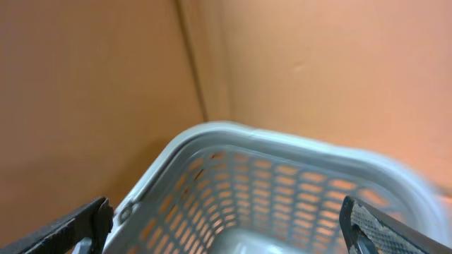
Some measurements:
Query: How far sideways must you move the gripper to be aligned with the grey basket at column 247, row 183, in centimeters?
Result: 3.4 cm to the right.
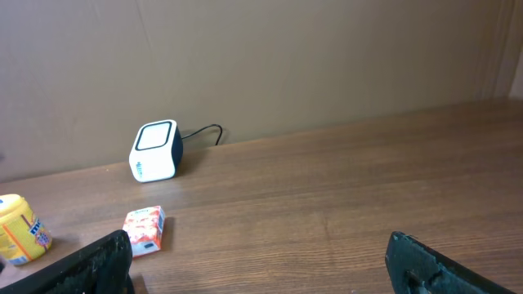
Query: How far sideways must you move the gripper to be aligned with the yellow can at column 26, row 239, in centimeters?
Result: 33.6 cm to the left.
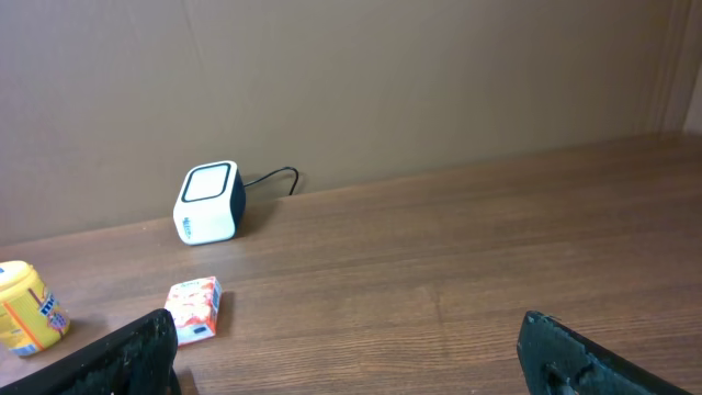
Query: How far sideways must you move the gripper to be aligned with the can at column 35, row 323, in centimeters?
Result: 33.5 cm to the left.
